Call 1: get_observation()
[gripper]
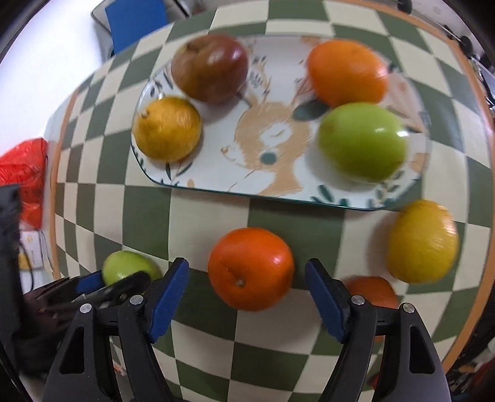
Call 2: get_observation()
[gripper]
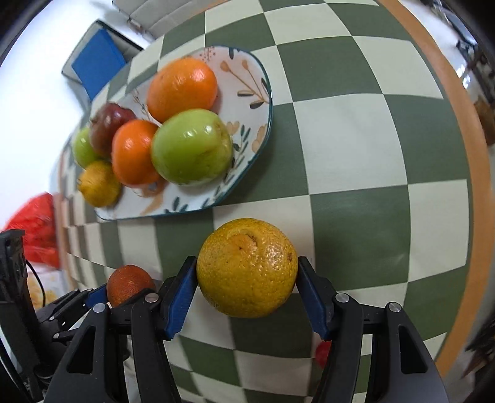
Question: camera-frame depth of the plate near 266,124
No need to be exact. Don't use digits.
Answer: Twelve centimetres.

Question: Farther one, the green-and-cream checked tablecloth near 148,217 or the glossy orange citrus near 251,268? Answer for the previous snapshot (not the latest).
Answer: The green-and-cream checked tablecloth.

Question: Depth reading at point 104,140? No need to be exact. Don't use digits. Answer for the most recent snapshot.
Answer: Fifteen centimetres.

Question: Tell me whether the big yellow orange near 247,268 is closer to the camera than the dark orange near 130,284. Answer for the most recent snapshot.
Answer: Yes.

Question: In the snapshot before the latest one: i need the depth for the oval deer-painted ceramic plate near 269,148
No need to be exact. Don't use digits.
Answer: Fifteen centimetres.

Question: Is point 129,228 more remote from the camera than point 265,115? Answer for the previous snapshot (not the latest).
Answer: Yes.

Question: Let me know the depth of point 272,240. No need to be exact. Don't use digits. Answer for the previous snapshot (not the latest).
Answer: Twelve centimetres.

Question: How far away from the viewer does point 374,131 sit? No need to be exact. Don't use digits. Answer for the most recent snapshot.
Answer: Eleven centimetres.

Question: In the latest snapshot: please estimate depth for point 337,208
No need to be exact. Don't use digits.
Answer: Thirteen centimetres.

